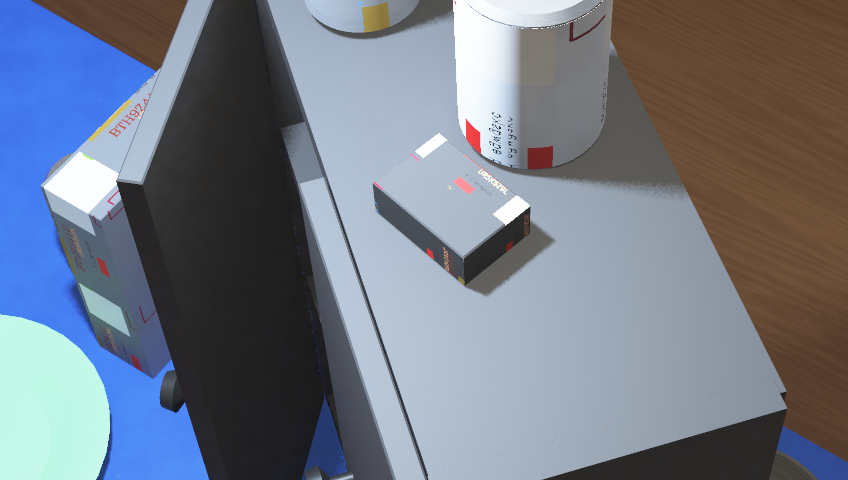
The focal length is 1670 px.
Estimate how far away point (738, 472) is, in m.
0.78
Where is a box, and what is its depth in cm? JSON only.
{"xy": [452, 208], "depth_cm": 78.7}
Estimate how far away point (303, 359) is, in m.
1.26
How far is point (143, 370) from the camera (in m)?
1.37
